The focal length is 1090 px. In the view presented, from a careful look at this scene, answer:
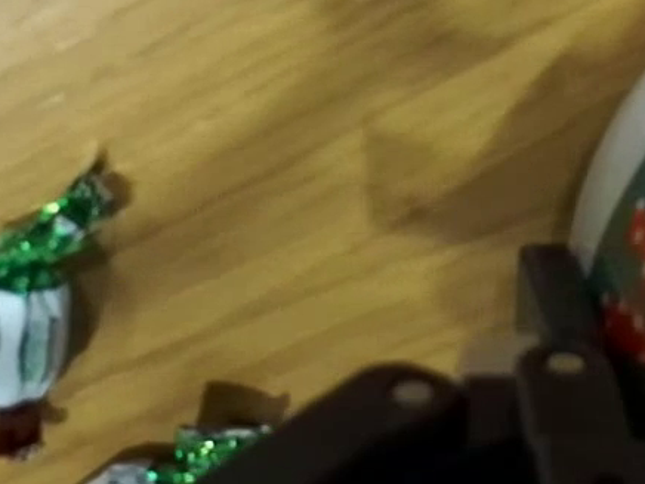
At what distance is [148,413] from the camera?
20.7cm

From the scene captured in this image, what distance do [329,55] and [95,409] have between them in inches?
3.18

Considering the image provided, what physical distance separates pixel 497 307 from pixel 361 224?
1.24 inches

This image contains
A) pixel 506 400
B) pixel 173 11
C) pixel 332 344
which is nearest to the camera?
pixel 506 400

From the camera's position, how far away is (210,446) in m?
0.21

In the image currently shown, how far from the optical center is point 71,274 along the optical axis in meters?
0.19

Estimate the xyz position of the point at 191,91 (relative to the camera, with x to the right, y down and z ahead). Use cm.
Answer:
(-2.1, -2.5, 17.8)

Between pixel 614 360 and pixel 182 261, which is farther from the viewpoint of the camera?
pixel 182 261

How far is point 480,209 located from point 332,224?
2.6cm

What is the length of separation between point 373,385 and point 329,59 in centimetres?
7.2

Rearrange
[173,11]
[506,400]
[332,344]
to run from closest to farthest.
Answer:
[506,400] → [173,11] → [332,344]

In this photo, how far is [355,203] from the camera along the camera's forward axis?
7.44 inches

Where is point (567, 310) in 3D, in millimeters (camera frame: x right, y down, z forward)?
(33, 9, 143)

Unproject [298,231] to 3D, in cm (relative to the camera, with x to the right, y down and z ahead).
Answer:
(-0.4, -0.2, 19.1)

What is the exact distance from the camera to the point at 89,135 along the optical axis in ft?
0.59

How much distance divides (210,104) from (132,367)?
5.4 cm

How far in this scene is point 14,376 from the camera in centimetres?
18.4

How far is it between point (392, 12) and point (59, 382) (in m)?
0.09

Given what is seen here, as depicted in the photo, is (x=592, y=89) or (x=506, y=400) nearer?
(x=506, y=400)

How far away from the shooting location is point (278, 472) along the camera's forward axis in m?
0.11

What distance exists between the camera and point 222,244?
0.19 metres

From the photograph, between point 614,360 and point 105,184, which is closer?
point 614,360

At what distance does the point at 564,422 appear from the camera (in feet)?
0.37
